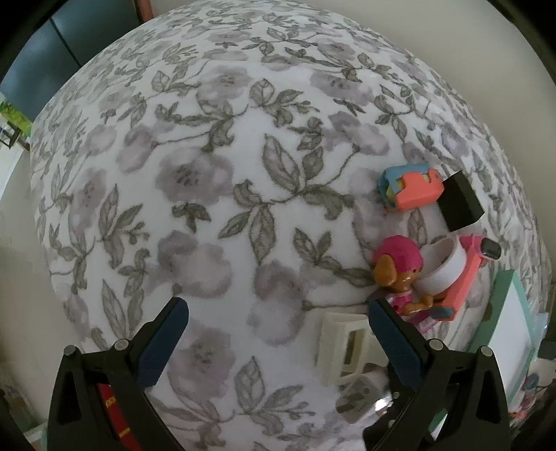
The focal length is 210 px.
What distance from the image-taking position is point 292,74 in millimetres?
186

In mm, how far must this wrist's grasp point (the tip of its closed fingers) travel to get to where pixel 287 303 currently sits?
26

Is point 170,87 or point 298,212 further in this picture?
point 170,87

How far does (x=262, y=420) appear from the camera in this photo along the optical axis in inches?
5.18

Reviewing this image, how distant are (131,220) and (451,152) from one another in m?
0.362

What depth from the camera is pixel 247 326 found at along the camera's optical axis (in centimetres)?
14.7

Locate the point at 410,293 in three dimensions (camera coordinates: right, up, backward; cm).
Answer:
(9.9, -4.1, -13.3)

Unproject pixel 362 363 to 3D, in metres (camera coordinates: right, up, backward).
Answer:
(0.065, -0.095, -0.133)

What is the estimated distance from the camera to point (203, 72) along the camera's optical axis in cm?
19.0

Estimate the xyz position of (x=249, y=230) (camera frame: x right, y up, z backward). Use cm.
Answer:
(-2.1, 0.6, -15.9)

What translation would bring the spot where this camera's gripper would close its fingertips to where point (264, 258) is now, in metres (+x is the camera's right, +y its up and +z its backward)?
(-0.009, 0.020, -0.026)

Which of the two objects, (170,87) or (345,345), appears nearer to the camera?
(345,345)

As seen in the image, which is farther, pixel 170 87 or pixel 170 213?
pixel 170 87

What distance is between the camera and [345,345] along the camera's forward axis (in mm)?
121

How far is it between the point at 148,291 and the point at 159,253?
0.033 m

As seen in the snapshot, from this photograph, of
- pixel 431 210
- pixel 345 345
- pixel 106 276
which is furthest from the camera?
pixel 431 210

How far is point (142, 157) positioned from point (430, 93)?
40.2 cm

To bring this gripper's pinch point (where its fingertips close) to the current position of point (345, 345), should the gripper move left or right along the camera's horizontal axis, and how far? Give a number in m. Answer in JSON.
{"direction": "right", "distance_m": 0.045}

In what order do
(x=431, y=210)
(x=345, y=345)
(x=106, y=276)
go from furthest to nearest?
(x=431, y=210), (x=106, y=276), (x=345, y=345)

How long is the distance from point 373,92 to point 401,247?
185 millimetres

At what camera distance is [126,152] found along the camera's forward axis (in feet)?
0.547

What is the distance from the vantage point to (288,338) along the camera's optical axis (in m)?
0.147

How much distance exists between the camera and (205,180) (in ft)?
0.540

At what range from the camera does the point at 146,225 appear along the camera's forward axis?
156mm

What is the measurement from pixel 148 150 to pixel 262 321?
18.7cm

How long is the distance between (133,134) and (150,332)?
0.680ft

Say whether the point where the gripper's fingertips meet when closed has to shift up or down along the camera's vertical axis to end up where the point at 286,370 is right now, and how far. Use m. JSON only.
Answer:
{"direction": "down", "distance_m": 0.067}
